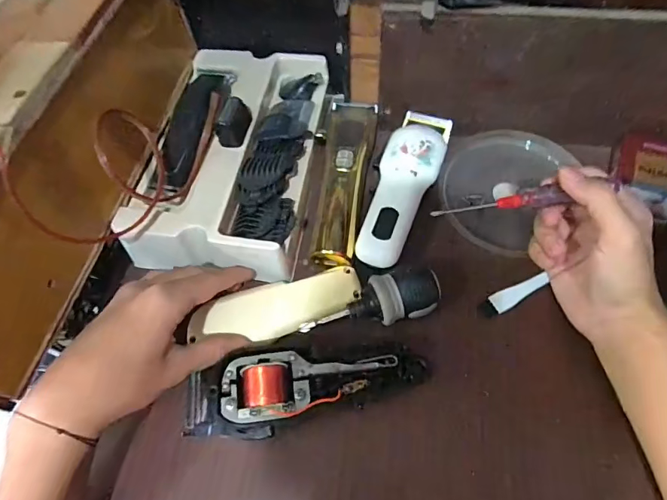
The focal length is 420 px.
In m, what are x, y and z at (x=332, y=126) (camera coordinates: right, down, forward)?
(-0.001, -0.119, 0.406)

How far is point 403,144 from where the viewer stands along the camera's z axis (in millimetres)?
375

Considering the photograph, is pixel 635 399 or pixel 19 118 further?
pixel 635 399

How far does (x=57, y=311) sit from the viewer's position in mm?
288

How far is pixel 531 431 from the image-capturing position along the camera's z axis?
29.7cm

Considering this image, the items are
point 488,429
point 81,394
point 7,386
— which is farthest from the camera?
point 488,429

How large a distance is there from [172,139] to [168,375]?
200 mm

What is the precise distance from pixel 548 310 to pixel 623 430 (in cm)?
9.2

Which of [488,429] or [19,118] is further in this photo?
[488,429]

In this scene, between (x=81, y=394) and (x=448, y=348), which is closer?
(x=81, y=394)

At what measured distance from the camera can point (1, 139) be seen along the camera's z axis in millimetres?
233

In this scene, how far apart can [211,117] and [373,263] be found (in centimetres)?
19.0

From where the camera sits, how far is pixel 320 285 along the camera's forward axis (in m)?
0.333

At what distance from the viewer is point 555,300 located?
0.333 m

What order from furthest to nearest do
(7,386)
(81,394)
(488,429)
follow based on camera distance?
(488,429) > (7,386) > (81,394)

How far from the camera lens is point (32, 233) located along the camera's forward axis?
0.265 m

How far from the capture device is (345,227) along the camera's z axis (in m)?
0.352

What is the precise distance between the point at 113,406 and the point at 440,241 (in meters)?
0.269

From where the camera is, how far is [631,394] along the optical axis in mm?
280

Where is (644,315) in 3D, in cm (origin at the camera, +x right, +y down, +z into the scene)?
(19.8, 4.2, 27.1)

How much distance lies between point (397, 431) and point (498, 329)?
11.3 cm

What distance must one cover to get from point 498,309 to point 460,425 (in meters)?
0.096

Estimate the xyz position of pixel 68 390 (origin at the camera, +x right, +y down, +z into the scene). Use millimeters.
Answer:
(-141, 75, 227)
